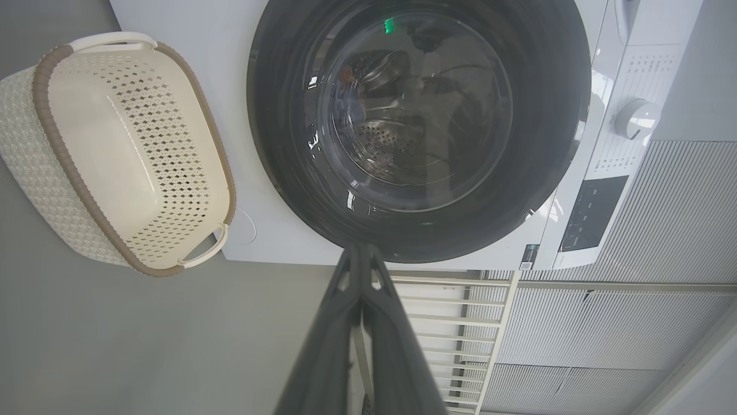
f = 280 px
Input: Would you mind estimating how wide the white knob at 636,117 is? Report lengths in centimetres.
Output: I'd put it at 4.5 cm.
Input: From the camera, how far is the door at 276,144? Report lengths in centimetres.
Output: That's 42.3 cm.
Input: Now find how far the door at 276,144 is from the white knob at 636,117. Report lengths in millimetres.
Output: About 485 mm, straight-line.
